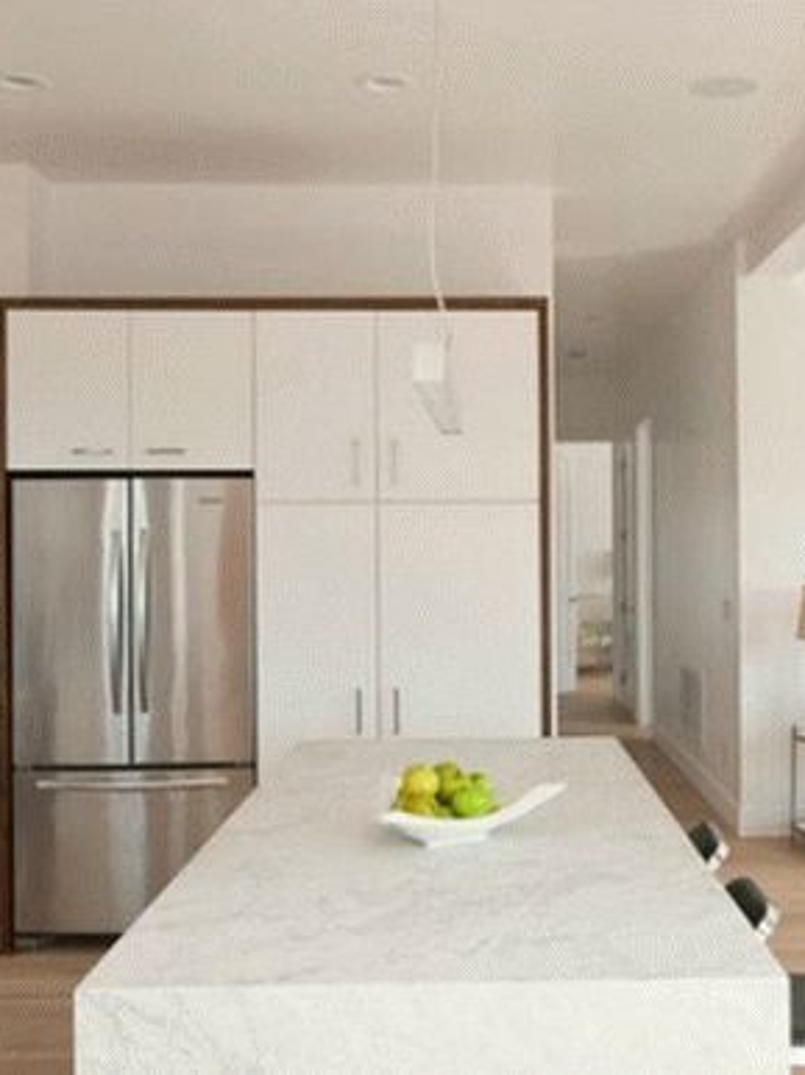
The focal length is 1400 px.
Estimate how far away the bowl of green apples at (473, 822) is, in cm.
265.4
